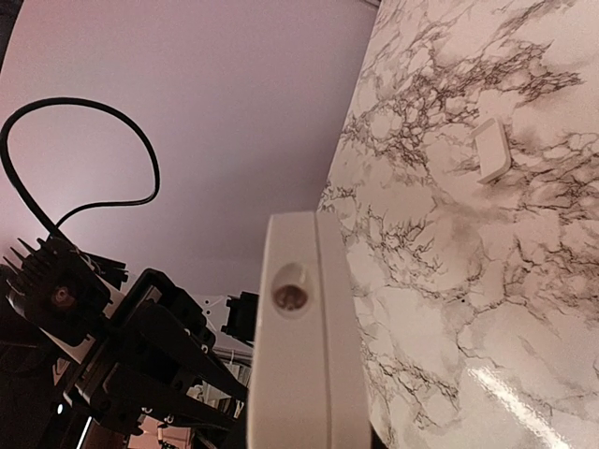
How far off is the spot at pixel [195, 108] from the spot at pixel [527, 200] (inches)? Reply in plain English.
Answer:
Straight-line distance, the spot at pixel [527, 200] to the spot at pixel [195, 108]: 26.5 inches.
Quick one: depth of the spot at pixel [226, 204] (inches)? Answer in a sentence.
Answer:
Measured from the camera, the spot at pixel [226, 204] is 29.2 inches away.
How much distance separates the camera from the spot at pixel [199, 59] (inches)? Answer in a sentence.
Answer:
From where the picture was taken, the spot at pixel [199, 59] is about 26.0 inches away.
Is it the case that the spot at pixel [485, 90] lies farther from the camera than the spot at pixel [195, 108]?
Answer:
No.
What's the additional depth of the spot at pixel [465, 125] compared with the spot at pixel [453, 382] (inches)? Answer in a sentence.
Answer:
The spot at pixel [465, 125] is more remote from the camera than the spot at pixel [453, 382] by 2.7 inches.
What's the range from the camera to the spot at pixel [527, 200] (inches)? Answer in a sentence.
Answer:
The spot at pixel [527, 200] is at a depth of 7.9 inches.
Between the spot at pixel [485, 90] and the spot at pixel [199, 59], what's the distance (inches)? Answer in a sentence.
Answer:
The vector from the spot at pixel [485, 90] to the spot at pixel [199, 59] has a length of 24.3 inches.
